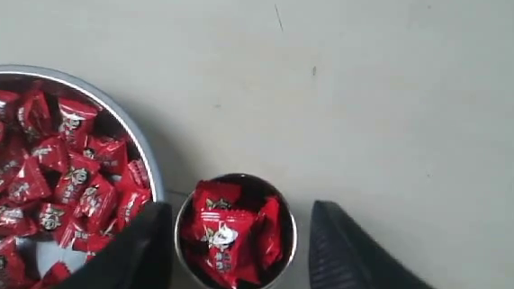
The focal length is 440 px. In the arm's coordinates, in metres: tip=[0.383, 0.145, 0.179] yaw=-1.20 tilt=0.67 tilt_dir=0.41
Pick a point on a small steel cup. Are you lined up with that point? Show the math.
Small steel cup: pixel (250, 183)
Spot straight below the gripper: (246, 245)
Error right in the image ≈ 0.002 m
Error up in the image ≈ 0.033 m
Image right, in the arm's axes = (cos(yaw), sin(yaw)) = (cos(-1.20), sin(-1.20)) = (0.362, -0.932)
Image up, in the arm's axes = (-sin(yaw), cos(yaw)) = (0.932, 0.362)
Move = error right · image right + error up · image up = 0.002 · (0.362, -0.932) + 0.033 · (0.932, 0.362) = (0.031, 0.010) m
Target = tip + move = (0.383, 0.145) + (0.031, 0.010) = (0.414, 0.155) m
Distance to move = √(0.031² + 0.010²) = 0.033 m
Lined up (within 0.02 m)? 0.033 ≥ 0.02, so no
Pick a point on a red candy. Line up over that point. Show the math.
Red candy: pixel (78, 115)
Spot straight below the gripper: (246, 245)
Error right in the image ≈ -0.121 m
Error up in the image ≈ 0.090 m
Image right, in the arm's axes = (cos(yaw), sin(yaw)) = (cos(-1.20), sin(-1.20)) = (0.362, -0.932)
Image up, in the arm's axes = (-sin(yaw), cos(yaw)) = (0.932, 0.362)
Move = error right · image right + error up · image up = -0.121 · (0.362, -0.932) + 0.090 · (0.932, 0.362) = (0.040, 0.145) m
Target = tip + move = (0.383, 0.145) + (0.040, 0.145) = (0.423, 0.290) m
Distance to move = √(0.040² + 0.145²) = 0.150 m
Lined up before the move (within 0.02 m)? 0.150 ≥ 0.02, so no
